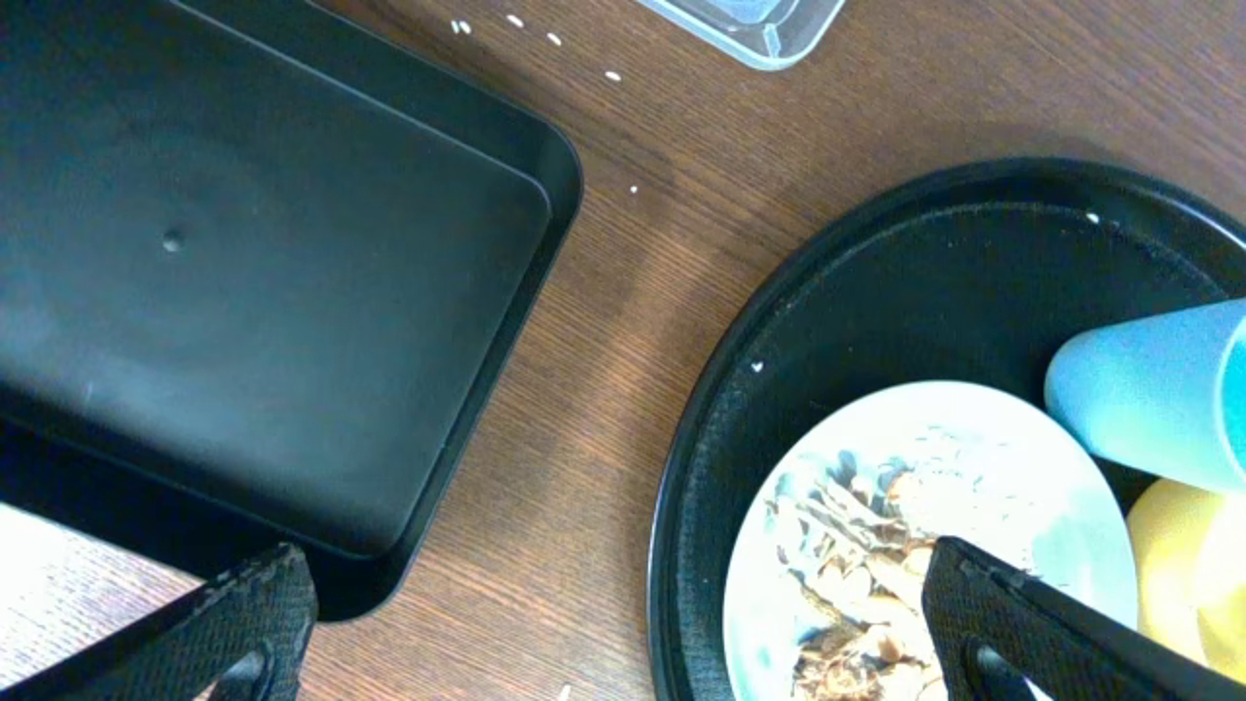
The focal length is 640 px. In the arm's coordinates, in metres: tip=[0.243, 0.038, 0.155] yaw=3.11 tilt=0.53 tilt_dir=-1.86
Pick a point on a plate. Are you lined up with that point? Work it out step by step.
Plate: pixel (1013, 468)
Going straight down, the gripper lands at: (562, 456)
Offset right in the image ~ 0.200 m
Offset up in the image ~ -0.007 m
Image right, in the arm's axes = (cos(yaw), sin(yaw)) = (cos(3.11), sin(3.11)) = (-1.000, 0.032)
Image up, in the arm's axes = (-sin(yaw), cos(yaw)) = (-0.032, -1.000)
Move = offset right * image right + offset up * image up = 0.200 * (-1.000, 0.032) + (-0.007) * (-0.032, -1.000) = (-0.200, 0.013) m
Target = tip + move = (0.243, 0.038) + (-0.200, 0.013) = (0.043, 0.051) m
Distance to move = sqrt((-0.200)**2 + 0.013**2) = 0.200 m
Lined up (within 0.02 m)? 0.200 >= 0.02, so no
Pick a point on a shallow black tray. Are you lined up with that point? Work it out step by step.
Shallow black tray: pixel (236, 254)
Going straight down, the gripper lands at: (562, 456)
Offset right in the image ~ -0.127 m
Offset up in the image ~ 0.078 m
Image right, in the arm's axes = (cos(yaw), sin(yaw)) = (cos(3.11), sin(3.11)) = (-1.000, 0.032)
Image up, in the arm's axes = (-sin(yaw), cos(yaw)) = (-0.032, -1.000)
Move = offset right * image right + offset up * image up = -0.127 * (-1.000, 0.032) + 0.078 * (-0.032, -1.000) = (0.125, -0.082) m
Target = tip + move = (0.243, 0.038) + (0.125, -0.082) = (0.368, -0.044) m
Distance to move = sqrt(0.125**2 + (-0.082)**2) = 0.149 m
Lined up (within 0.02 m)? 0.149 >= 0.02, so no
